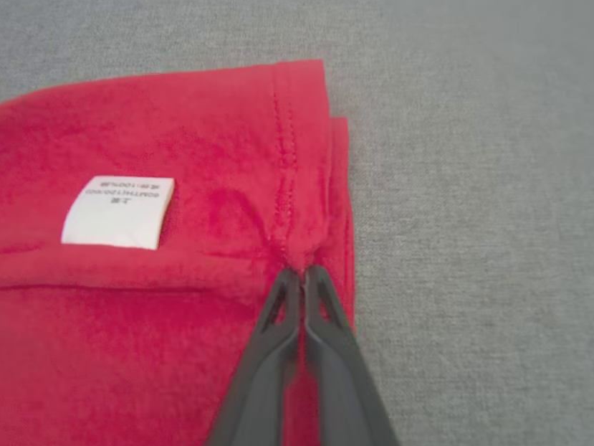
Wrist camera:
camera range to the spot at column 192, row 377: 3.8 inches
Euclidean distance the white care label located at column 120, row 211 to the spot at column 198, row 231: 0.9 inches
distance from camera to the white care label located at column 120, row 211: 4.1 inches
